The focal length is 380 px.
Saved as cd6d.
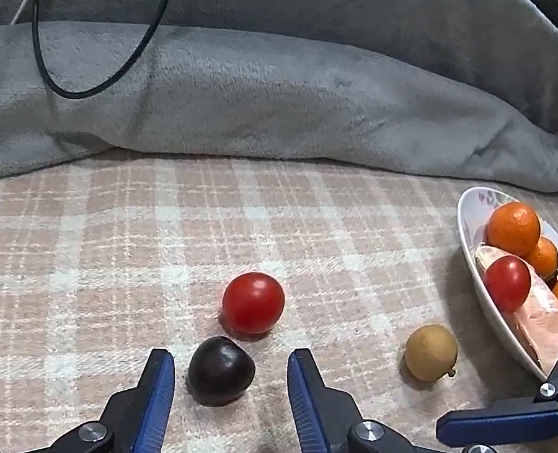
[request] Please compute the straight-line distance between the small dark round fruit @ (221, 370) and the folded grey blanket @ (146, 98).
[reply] roughly 5.8 inches
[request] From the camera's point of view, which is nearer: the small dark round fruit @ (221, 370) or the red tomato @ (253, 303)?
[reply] The small dark round fruit, by the look of it.
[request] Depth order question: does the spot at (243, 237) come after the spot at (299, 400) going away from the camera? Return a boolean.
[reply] True
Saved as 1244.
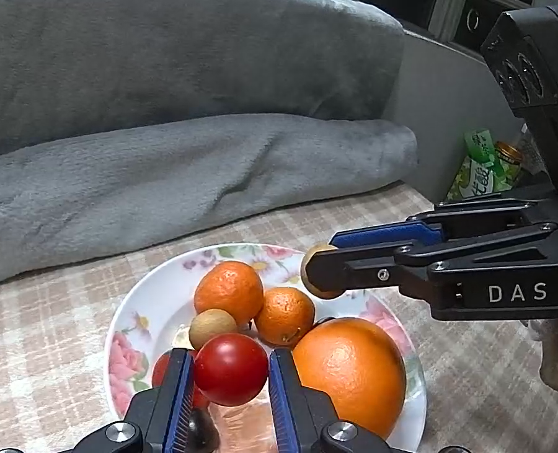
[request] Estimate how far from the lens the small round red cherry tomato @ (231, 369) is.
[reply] Close to 4.5 inches.
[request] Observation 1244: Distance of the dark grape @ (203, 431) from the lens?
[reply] That's 5.8 inches.
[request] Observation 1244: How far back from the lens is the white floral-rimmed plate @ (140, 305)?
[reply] Maybe 7.9 inches.
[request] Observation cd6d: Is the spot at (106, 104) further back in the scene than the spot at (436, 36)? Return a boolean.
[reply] False
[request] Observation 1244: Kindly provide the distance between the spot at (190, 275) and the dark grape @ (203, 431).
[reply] I get 4.2 inches.
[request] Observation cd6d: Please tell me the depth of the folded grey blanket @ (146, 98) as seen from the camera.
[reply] Close to 7.5 inches.
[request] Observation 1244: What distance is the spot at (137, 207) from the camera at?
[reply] The camera is 10.8 inches from the spot at (137, 207).
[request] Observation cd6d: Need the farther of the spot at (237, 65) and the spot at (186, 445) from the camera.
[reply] The spot at (237, 65) is the farther one.
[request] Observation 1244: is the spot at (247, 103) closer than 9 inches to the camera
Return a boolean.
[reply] False
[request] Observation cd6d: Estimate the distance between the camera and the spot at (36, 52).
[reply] The depth is 6.4 inches.
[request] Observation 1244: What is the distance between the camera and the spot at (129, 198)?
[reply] Roughly 10.7 inches.
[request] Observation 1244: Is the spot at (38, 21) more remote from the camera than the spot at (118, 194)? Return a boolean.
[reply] False
